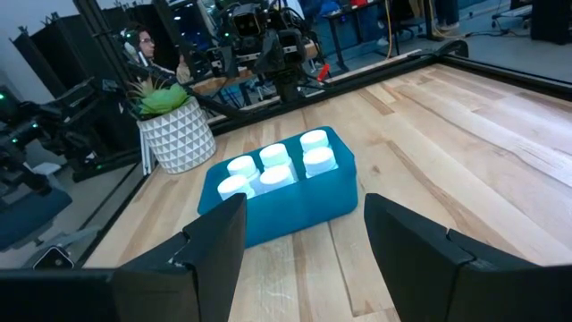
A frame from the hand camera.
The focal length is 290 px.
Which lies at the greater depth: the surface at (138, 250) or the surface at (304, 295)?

From the camera's viewpoint, the farther of the surface at (138, 250) and the surface at (304, 295) is the surface at (138, 250).

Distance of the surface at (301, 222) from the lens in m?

From where the picture was taken, the surface at (301, 222) is about 0.326 meters away.

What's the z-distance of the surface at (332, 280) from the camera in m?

The surface at (332, 280) is at a depth of 0.269 meters.

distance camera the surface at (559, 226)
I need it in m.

Seen from the camera, the surface at (559, 226) lies at a depth of 0.245 meters.

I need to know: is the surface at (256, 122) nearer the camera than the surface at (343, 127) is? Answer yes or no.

No

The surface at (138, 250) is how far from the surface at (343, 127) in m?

In the real scene, the surface at (343, 127) and the surface at (138, 250) are separated by 0.401 meters, point to point.

